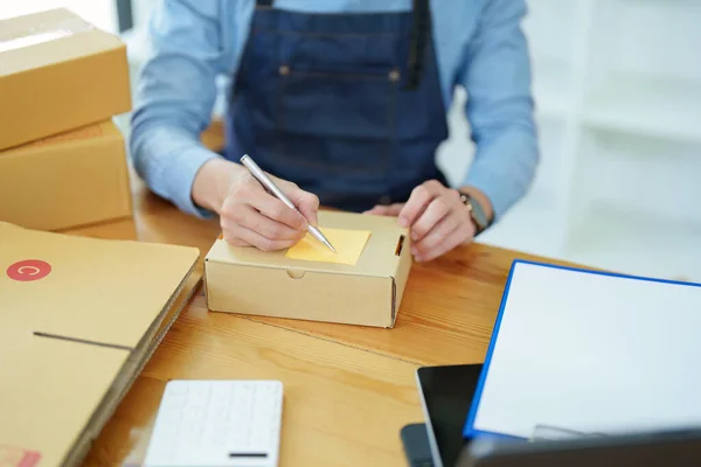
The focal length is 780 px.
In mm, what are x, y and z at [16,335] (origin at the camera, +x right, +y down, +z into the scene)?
(-310, 95, 727)

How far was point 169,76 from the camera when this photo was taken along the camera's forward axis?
47.4 inches

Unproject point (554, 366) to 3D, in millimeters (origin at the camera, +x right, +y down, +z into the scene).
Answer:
(187, 122, 720)

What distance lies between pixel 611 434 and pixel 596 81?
5.24 feet

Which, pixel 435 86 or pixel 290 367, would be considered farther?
pixel 435 86

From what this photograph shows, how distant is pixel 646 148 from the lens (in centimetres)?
207

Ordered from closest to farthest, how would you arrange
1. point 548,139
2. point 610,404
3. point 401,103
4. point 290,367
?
point 610,404 < point 290,367 < point 401,103 < point 548,139

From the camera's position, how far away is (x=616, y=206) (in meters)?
2.20

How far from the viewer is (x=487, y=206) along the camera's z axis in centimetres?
118

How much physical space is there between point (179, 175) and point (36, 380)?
1.42 feet

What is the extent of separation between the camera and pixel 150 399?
75 cm

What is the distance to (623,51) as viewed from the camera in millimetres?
1960

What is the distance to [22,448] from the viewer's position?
2.01 ft

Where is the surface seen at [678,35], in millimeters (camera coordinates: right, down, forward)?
(793, -479, 1894)

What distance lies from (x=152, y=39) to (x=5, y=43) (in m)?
0.28

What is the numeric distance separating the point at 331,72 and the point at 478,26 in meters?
0.25

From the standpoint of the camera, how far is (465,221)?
103 cm

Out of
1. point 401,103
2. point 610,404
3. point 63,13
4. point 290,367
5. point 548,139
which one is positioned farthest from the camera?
point 548,139

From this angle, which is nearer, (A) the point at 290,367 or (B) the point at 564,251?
(A) the point at 290,367

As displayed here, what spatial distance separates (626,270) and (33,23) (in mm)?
1673

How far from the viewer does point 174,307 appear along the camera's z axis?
2.82 feet

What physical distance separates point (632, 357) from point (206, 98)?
2.62 feet

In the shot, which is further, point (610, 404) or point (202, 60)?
point (202, 60)
